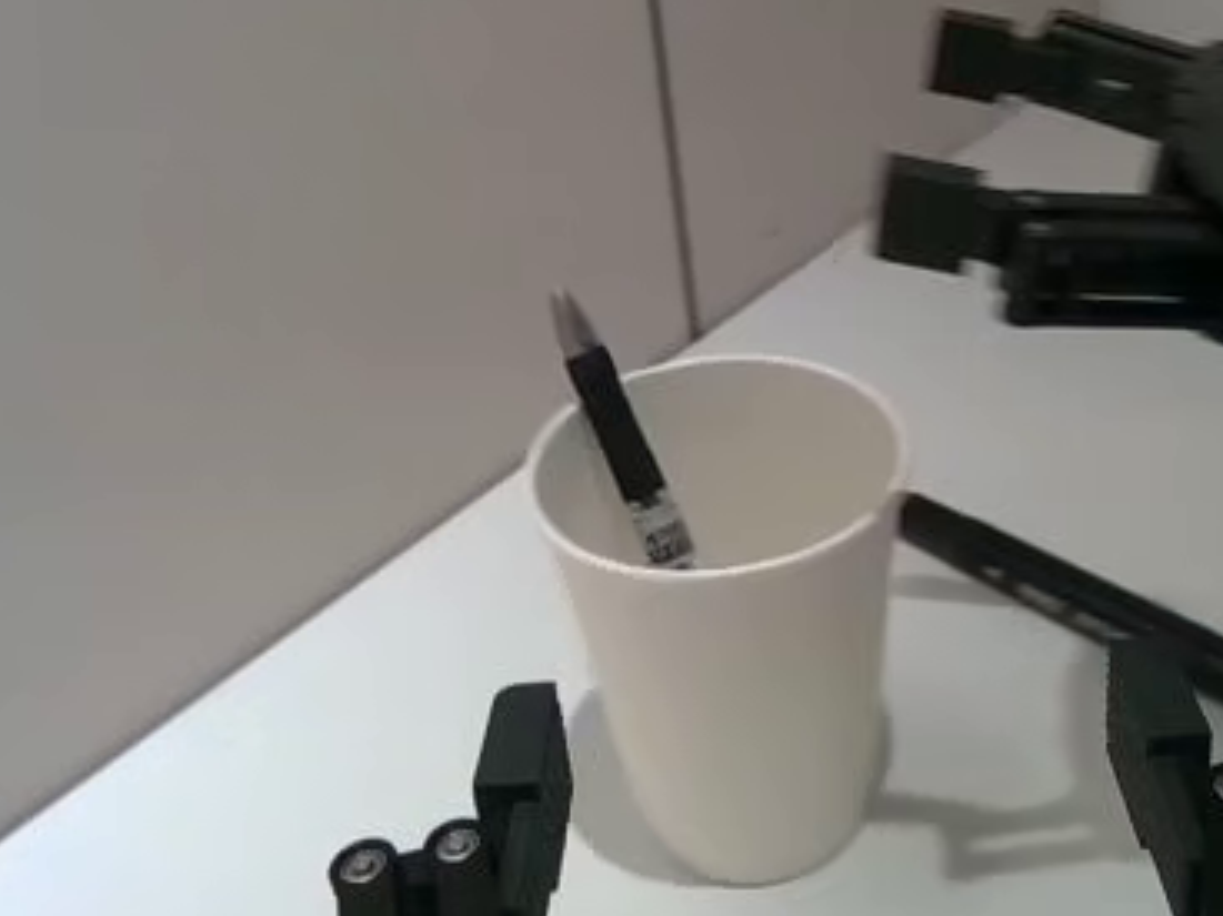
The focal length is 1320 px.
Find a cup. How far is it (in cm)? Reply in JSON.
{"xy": [738, 664], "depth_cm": 28.7}
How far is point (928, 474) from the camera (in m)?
0.487
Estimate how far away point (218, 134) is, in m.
0.372
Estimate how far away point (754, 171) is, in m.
0.597
